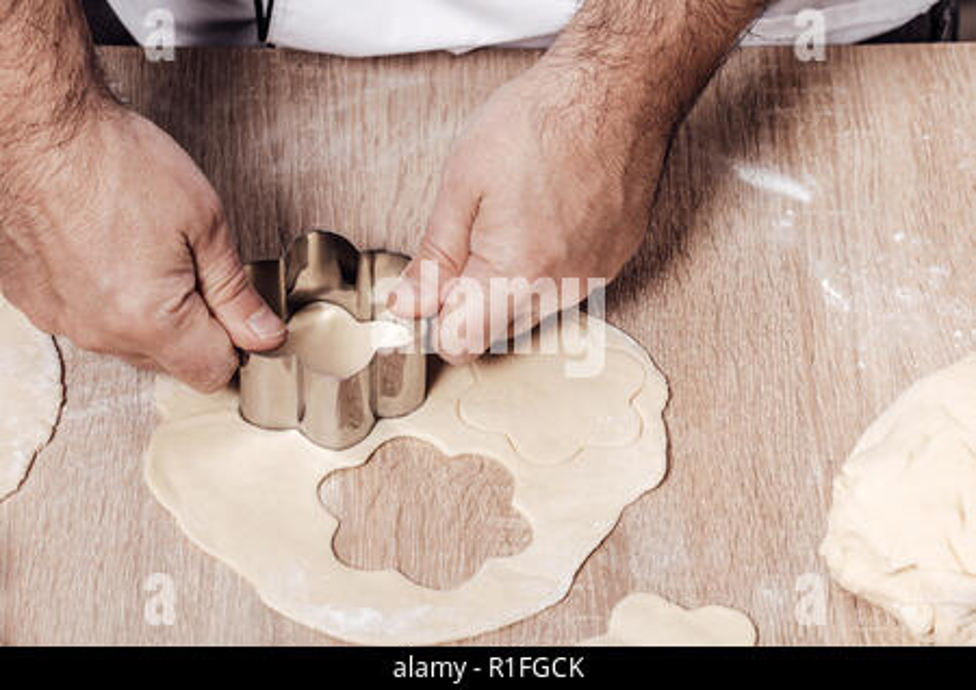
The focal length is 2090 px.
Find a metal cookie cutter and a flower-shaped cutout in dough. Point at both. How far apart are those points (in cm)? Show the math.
Metal cookie cutter: at (315, 387), depth: about 86.2 cm
Flower-shaped cutout in dough: at (554, 404), depth: about 90.2 cm
Difference in the image plane: about 10.0 cm
Depth difference = 90.2 - 86.2 = 4.0 cm
Straight-line distance = sqrt(difference in the image plane^2 + depth difference^2) = sqrt(10.0^2 + 4.0^2) = 10.8 cm
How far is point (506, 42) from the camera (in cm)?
103.8
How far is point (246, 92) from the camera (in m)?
1.023
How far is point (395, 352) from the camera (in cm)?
86.8
